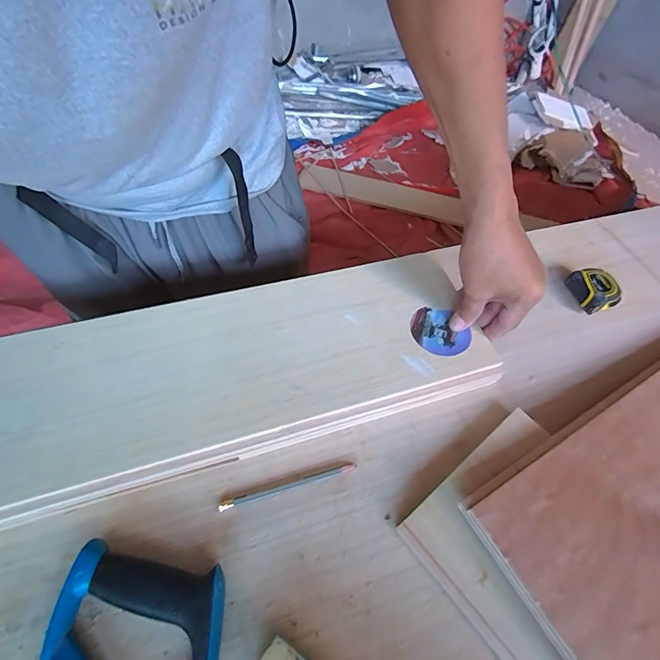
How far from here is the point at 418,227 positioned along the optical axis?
175.5 centimetres

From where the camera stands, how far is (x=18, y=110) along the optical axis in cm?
22.0

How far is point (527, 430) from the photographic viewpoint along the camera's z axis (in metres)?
0.416

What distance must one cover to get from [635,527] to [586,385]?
156mm

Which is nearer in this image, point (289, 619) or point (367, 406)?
point (289, 619)

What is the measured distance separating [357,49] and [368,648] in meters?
2.784

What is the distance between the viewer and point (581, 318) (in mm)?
526

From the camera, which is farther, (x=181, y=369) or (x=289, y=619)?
(x=181, y=369)

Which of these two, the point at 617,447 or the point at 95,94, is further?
the point at 617,447

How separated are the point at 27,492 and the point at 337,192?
1.735 m

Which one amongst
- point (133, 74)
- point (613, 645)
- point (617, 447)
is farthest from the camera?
point (617, 447)

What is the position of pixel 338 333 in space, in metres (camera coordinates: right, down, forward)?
(0.010, 0.004, 0.450)

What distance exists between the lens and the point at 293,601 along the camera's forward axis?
0.333 metres

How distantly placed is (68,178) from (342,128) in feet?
6.964

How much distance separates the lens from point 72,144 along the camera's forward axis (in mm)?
259

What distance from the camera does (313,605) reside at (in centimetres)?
33.2

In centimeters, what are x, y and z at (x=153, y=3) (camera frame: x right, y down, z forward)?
(-8.6, -15.9, 19.0)

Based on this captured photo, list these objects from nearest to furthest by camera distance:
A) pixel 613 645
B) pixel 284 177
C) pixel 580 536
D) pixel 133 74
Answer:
pixel 133 74 → pixel 613 645 → pixel 580 536 → pixel 284 177

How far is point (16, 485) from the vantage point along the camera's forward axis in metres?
0.333

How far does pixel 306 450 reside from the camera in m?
0.407

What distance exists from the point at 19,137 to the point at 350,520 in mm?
388

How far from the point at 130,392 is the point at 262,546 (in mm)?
195

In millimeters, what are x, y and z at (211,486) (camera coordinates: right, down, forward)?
(-115, 153, 381)
